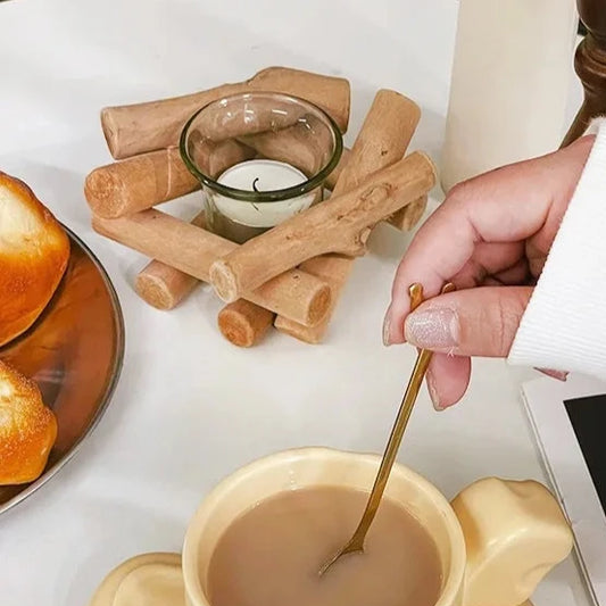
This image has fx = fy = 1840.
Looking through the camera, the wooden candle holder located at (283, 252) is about 0.686m away.
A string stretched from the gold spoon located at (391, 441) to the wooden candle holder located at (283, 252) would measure 0.152m.
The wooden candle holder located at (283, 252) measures 0.133m across.
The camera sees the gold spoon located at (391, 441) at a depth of 0.562m.
